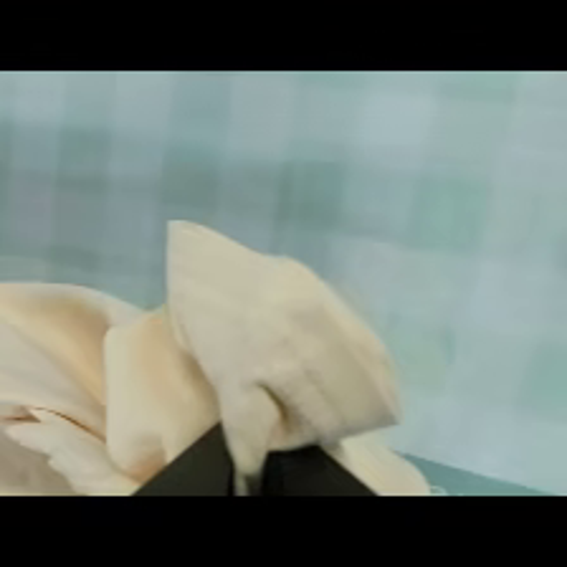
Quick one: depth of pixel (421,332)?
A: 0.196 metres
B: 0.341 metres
B: 0.341 metres
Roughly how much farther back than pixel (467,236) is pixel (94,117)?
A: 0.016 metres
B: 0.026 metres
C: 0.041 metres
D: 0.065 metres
D: 0.065 metres
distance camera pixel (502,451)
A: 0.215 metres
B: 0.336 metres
B: 0.336 metres
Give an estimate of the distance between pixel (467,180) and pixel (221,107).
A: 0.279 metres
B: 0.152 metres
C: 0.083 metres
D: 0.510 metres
B: 0.152 metres
